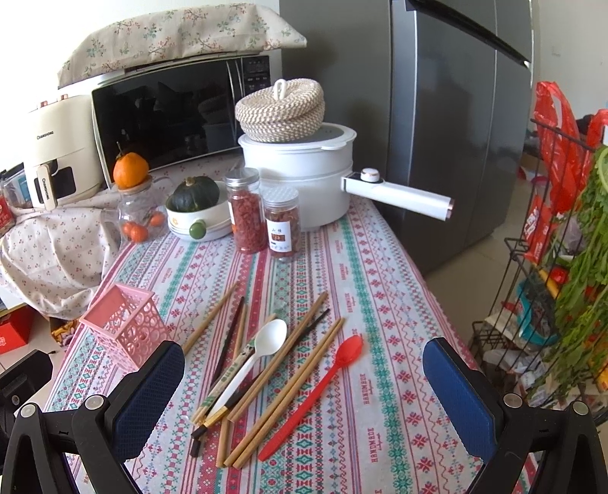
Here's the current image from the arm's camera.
estimated depth of the point at (x=253, y=281) - 0.444 meters.
distance the point at (x=296, y=372) to the point at (x=281, y=483) - 0.131 meters.
distance from the point at (x=223, y=270) to the point at (x=522, y=263) - 0.475 meters.
the point at (x=281, y=483) z-depth - 0.198 meters.
distance from the point at (x=253, y=281) to the point at (x=437, y=423) - 0.335 meters.
the point at (x=185, y=326) camera distance - 0.367 meters.
farther one between the point at (x=296, y=372) and the point at (x=437, y=423) - The point at (x=296, y=372).
depth of the point at (x=223, y=270) - 0.469 meters.
